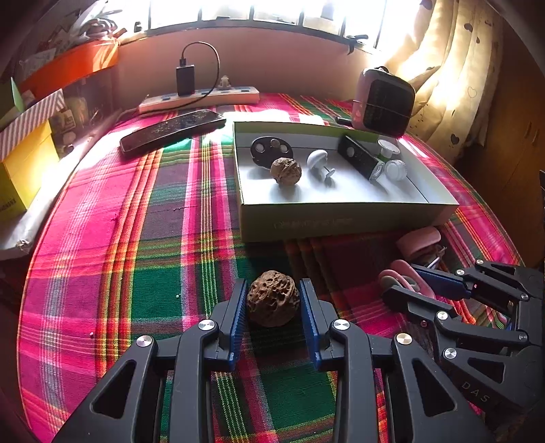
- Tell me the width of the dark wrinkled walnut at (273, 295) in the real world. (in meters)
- 0.028 m
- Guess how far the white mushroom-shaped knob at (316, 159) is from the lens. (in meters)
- 0.203 m
